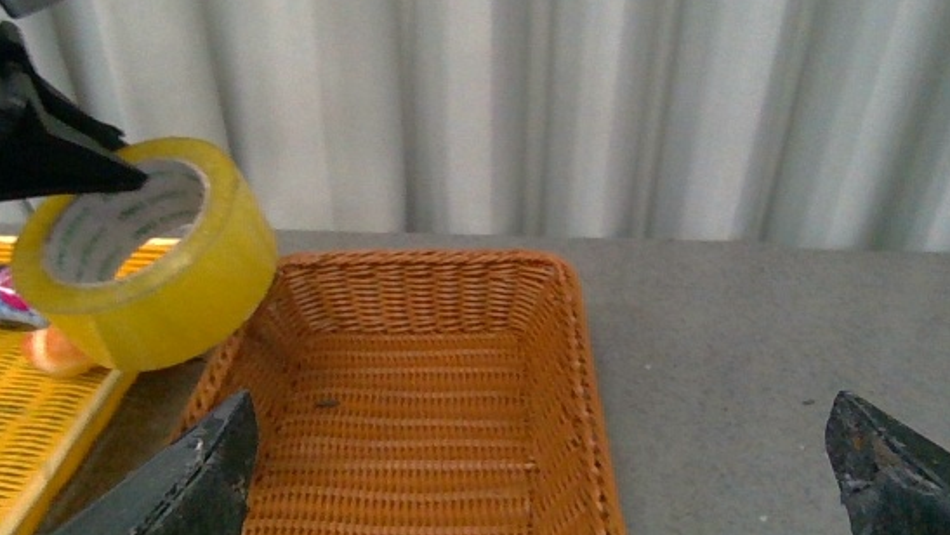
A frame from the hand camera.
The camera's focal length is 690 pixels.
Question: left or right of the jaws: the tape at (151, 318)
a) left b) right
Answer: a) left

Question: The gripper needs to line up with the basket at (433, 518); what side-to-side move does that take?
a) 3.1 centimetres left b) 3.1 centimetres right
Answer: a) 3.1 centimetres left

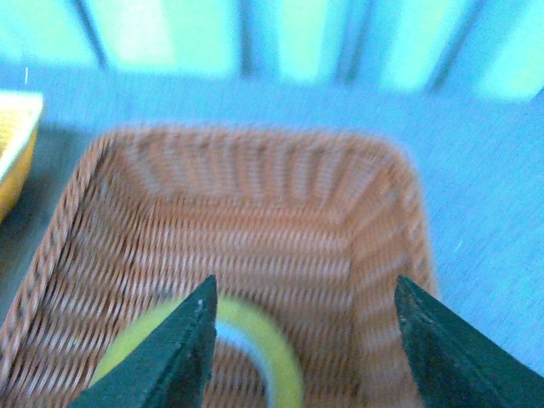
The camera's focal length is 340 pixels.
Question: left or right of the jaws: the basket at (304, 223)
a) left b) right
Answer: b) right

